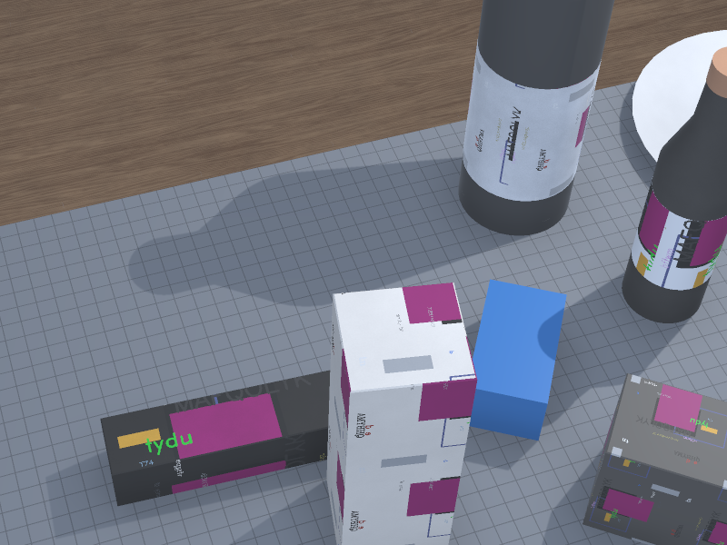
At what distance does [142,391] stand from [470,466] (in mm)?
234

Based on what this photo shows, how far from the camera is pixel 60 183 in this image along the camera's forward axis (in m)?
2.228

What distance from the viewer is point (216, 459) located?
2.995ft

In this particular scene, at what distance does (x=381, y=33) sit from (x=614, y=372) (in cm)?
156.0

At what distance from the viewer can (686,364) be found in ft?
3.327

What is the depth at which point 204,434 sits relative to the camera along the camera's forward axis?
914 millimetres

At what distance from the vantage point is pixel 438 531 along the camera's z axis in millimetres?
881

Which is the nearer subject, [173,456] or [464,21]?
[173,456]

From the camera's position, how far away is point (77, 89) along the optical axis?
2.363 metres

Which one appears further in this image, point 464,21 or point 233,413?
point 464,21

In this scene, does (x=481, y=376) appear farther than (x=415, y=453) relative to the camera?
Yes

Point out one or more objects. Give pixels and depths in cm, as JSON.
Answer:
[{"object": "box", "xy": [218, 438], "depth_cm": 91.3}]

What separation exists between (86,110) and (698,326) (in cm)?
150.8

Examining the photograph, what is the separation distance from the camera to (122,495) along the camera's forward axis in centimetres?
91.5

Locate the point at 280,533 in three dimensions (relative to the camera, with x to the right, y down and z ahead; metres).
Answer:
(-0.054, 0.170, 0.916)

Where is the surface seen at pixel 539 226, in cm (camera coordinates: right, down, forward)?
(13.5, -3.5, 108.2)

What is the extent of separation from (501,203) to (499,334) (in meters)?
0.134

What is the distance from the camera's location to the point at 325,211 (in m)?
1.094
